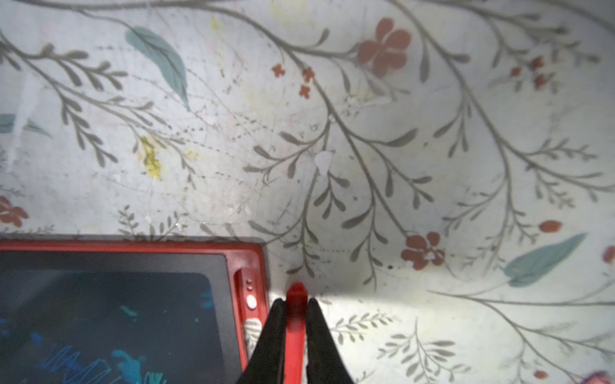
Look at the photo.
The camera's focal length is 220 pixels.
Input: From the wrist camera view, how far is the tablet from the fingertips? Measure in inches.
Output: 3.6 in
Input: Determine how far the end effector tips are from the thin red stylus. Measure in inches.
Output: 0.3 in
